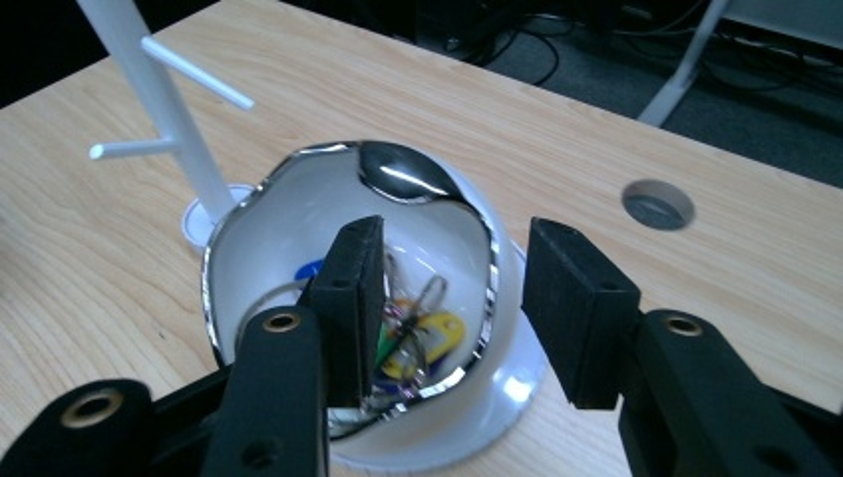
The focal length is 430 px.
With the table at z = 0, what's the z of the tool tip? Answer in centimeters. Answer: 14.2 cm.
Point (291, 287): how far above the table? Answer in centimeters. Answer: 4.9 cm.
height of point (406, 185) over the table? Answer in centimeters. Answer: 11.9 cm.
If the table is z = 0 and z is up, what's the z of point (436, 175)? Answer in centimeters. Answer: 11.9 cm.
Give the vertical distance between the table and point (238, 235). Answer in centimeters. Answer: 8.1 cm.
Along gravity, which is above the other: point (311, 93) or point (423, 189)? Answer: Point (423, 189).
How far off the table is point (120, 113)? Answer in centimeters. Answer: 0.0 cm.
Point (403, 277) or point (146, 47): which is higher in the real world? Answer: Point (146, 47).
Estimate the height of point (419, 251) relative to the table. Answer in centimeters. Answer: 4.8 cm.
